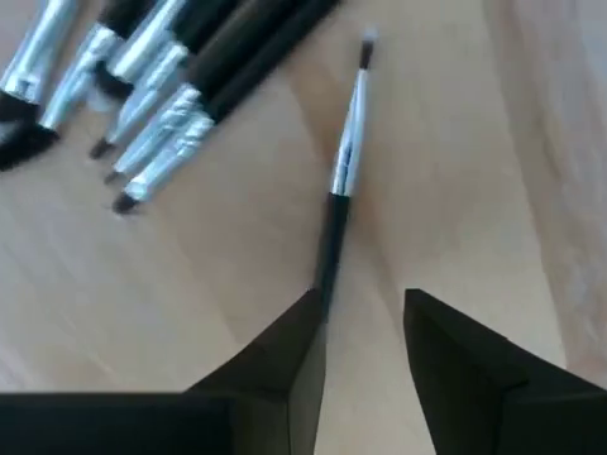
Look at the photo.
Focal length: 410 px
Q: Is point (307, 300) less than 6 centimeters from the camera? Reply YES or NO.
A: NO
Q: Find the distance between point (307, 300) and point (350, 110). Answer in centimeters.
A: 4.8 centimeters
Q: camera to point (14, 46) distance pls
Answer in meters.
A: 0.099 meters
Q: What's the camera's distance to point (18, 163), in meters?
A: 0.111 meters
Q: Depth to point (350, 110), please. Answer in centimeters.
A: 10.2 centimeters
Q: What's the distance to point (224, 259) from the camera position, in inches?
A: 4.7 inches
